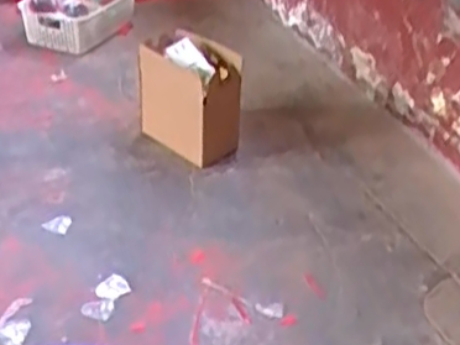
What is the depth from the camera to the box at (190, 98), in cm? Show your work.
Edges: (191, 32), (192, 164)
Real size parallel to the image plane ≈ 23.6 cm
Apparent size = √((192 - 191)² + (164 - 32)²) = 132 px
Focal length ≈ 780 px
Depth = focal length × real size / apparent size = 780 × 23.6 / 132 = 139.5 cm
